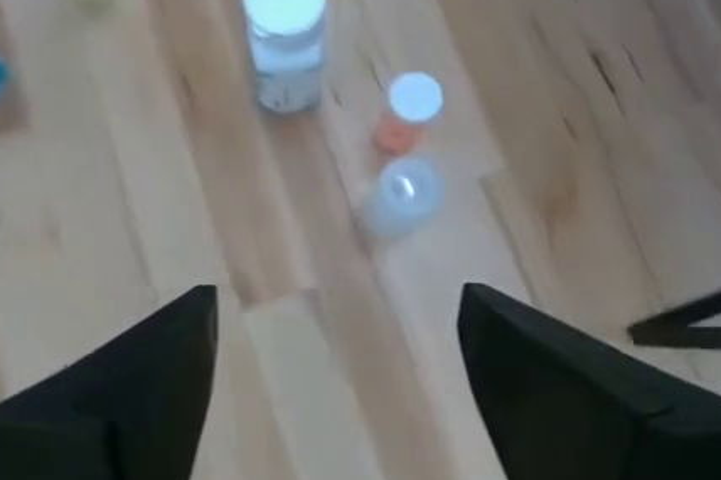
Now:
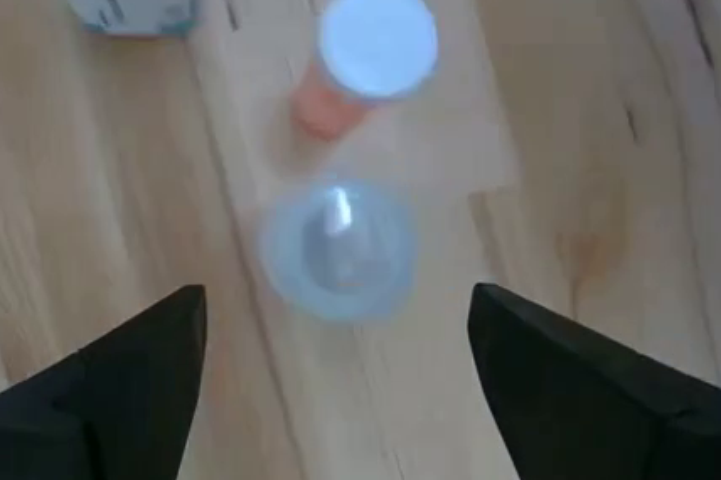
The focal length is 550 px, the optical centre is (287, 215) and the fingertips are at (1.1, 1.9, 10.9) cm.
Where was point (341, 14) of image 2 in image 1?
[399, 90]
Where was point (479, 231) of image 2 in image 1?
[487, 198]
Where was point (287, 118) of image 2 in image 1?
[372, 149]
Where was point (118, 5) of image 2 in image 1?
[288, 97]
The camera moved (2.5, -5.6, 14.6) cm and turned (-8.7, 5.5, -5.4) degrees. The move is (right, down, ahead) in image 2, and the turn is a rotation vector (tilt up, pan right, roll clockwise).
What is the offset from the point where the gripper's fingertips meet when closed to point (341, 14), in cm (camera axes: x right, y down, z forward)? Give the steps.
Same point in image 1: (399, 90)
Lens distortion: small
Corrected for the turn = (399, 90) rotated by (8.7, -5.5, 5.4) degrees = (364, 10)
Shift in x = 364 − 341 = 23 px
Pixels from centre = 364 − 287 = 77 px
Depth = (focal length × move right − pixels from centre × move ahead) / shift = (550 × 2.5 − 77 × 14.6) / 23 = (1375 − 1124.2) / 23 = 250.8 / 23 = 10.9 cm
Right of the camera = (x − centre x) × depth / focal length = (341 − 287) × 10.9 / 550 = 1.1 cm
Down from the camera = (y − centre y) × depth / focal length = (14 − 215) × 10.9 / 550 = -4.0 cm
Offset = (right, down, depth) − fingertips = (1.1, -4.0, 10.9) − (1.1, 1.9, 10.9) = (0.0, -5.9, 0.0) cm
Between the fingers? no
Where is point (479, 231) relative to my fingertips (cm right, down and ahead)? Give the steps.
Same point in image 1: (487, 198)
Lens distortion: small
Corrected for the turn = (487, 198) rotated by (8.7, -5.5, 5.4) degrees = (436, 132)
Shift in y = 132 − 231 = -99 px
Pixels from centre = 132 − 215 = -83 px
Depth = (focal length × move down − pixels from centre × move ahead) / shift = (550 × (-5.6) − (-83) × 14.6) / (-99) = (-3080 − (-1211.8)) / (-99) = -1868.2 / (-99) = 18.9 cm
Right of the camera = (x − centre x) × depth / focal length = (479 − 287) × 18.9 / 550 = 6.6 cm
Down from the camera = (y − centre y) × depth / focal length = (231 − 215) × 18.9 / 550 = 0.5 cm
Offset = (right, down, depth) − fingertips = (6.6, 0.5, 18.9) − (1.1, 1.9, 10.9) = (5.5, -1.4, 8.0) cm
Between the fingers? no
